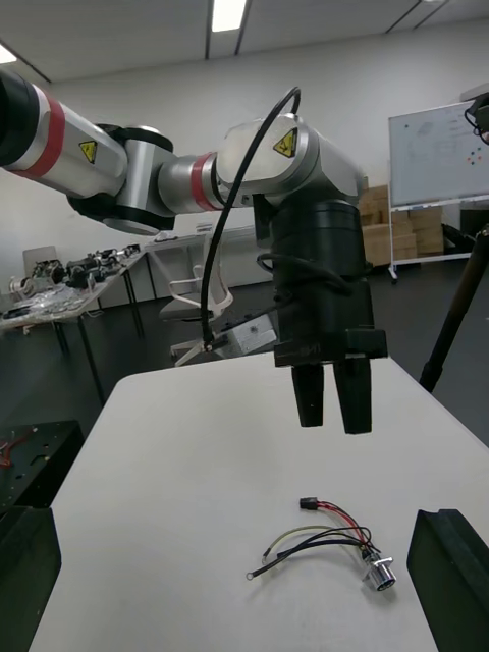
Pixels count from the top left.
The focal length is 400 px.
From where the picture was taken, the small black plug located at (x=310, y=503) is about 0.577m away.
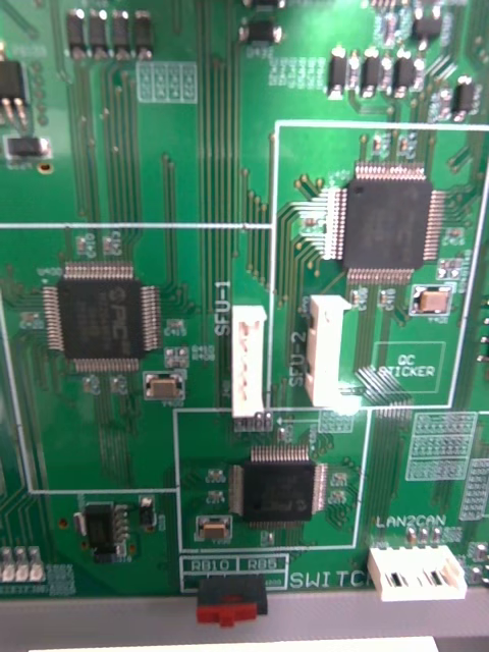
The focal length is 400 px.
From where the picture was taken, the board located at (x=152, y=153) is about 0.044m away.
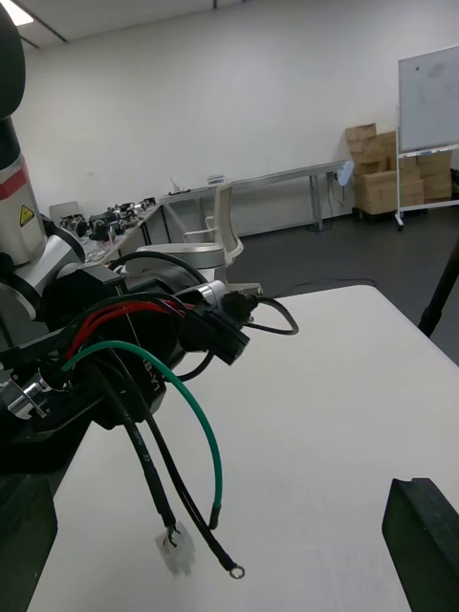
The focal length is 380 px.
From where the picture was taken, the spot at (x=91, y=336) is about 0.239m away.
